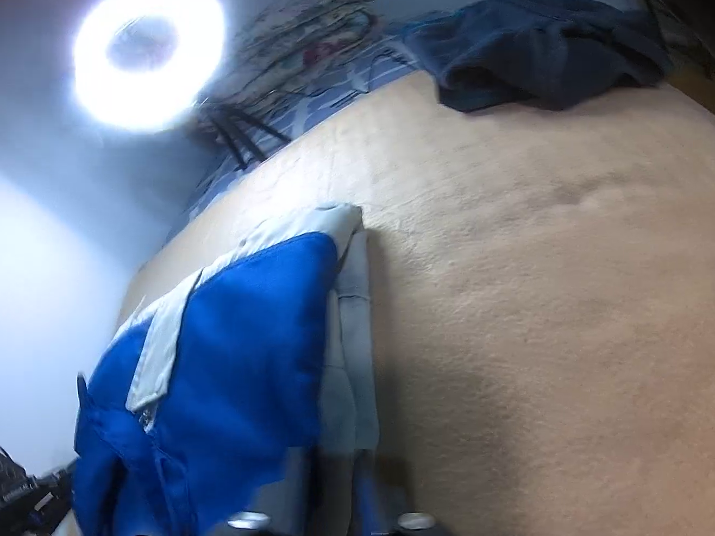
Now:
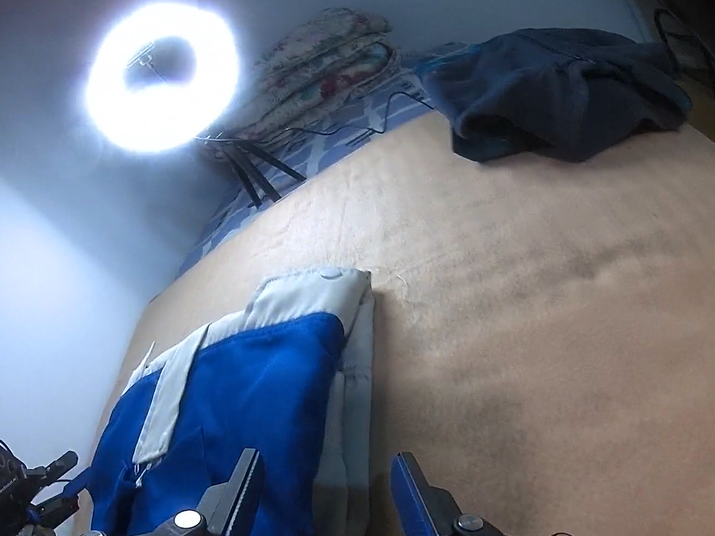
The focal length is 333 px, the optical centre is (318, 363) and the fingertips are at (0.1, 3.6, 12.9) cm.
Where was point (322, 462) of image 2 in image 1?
[326, 377]
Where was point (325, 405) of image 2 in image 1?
[325, 318]
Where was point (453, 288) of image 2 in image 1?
[445, 216]
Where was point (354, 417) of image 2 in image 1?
[355, 335]
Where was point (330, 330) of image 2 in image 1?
[325, 247]
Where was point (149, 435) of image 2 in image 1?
[143, 380]
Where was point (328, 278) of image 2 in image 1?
[321, 210]
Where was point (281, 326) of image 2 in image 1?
[274, 247]
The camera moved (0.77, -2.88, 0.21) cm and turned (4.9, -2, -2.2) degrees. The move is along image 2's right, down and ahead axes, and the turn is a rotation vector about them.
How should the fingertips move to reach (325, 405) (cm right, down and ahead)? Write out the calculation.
Same point in image 1: (325, 318)
Lens distortion: small
Corrected for the turn = (325, 318) rotated by (-4.9, 2, 2.2) degrees = (338, 347)
Shift in y = 347 - 405 = -58 px
Pixels from centre = 347 - 363 = -16 px
Depth = (focal length * move down - pixels from centre * move ahead) / shift = (333 * (-2.88) - (-16) * 0.21) / (-58) = (-959.04 - (-3.36)) / (-58) = -955.68 / (-58) = 16.5 cm
Right of the camera = (x - centre x) * depth / focal length = (325 - 318) * 16.5 / 333 = 0.3 cm
Down from the camera = (y - centre y) * depth / focal length = (405 - 363) * 16.5 / 333 = 2.1 cm
From the fingertips = (right, down, depth) - fingertips = (0.3, 2.1, 16.5) - (0.1, 3.6, 12.9) = (0.2, -1.5, 3.6) cm
Between the fingers? no
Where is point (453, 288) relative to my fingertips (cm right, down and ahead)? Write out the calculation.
Same point in image 1: (445, 216)
Lens distortion: too large to triangulate
Estimated depth ≈ 19.7 cm
Right of the camera ≈ 8.7 cm
Down from the camera ≈ -4.9 cm
From the fingertips = (right, down, depth) - fingertips = (8.7, -4.9, 19.7) - (0.1, 3.6, 12.9) = (8.6, -8.5, 6.8) cm
Between the fingers? no
